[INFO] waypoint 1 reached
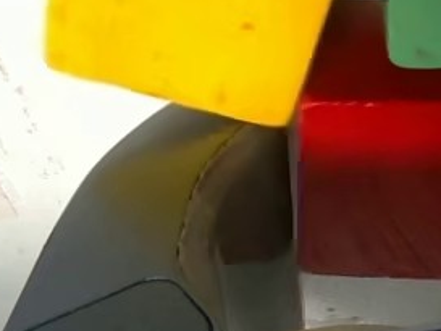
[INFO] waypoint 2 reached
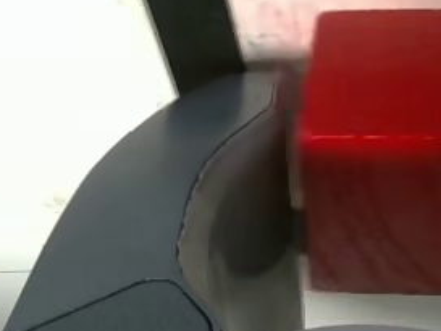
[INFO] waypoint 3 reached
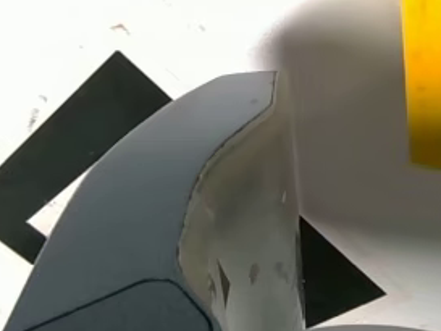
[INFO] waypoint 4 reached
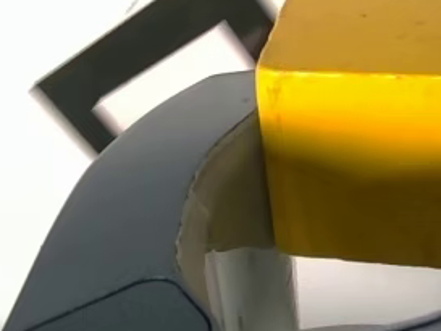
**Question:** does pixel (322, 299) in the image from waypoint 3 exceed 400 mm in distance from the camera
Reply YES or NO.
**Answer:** NO

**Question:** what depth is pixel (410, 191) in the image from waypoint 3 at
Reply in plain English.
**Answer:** In camera coordinates, pixel (410, 191) in the image from waypoint 3 has a depth of 163 mm.

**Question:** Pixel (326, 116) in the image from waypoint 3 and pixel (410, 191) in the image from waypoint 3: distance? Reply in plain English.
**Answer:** The straight-line distance between pixel (326, 116) in the image from waypoint 3 and pixel (410, 191) in the image from waypoint 3 is 31 mm.

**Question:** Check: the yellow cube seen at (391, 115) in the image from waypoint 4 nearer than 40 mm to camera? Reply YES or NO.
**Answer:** NO

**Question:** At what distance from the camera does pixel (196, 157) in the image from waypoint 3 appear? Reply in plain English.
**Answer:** The image puts pixel (196, 157) in the image from waypoint 3 at a depth of 95 mm.

